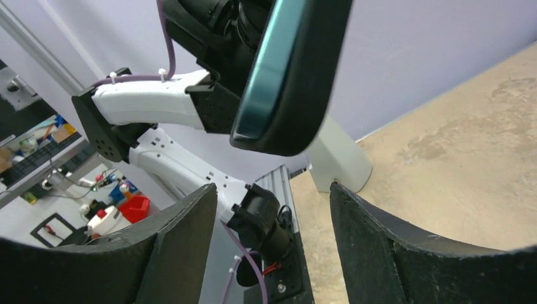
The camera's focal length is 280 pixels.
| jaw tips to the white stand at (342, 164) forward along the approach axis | 27.0 cm |
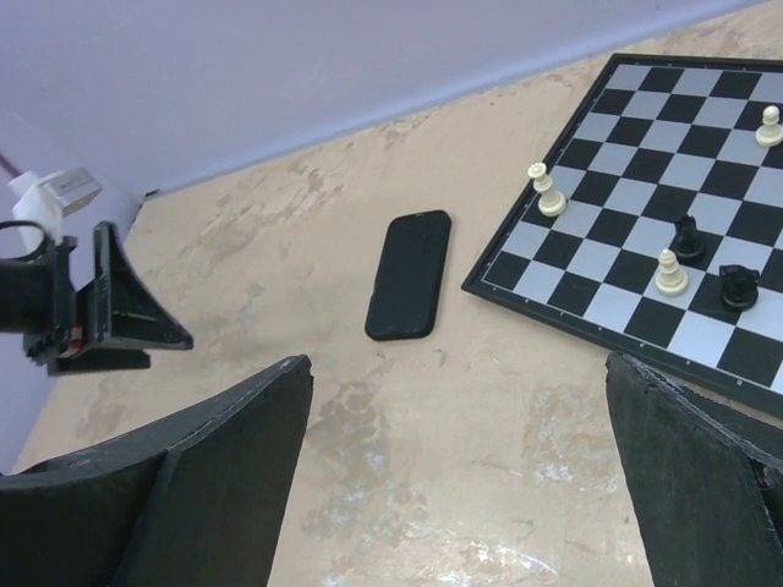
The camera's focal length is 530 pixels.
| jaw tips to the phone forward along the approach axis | 30.7 cm |
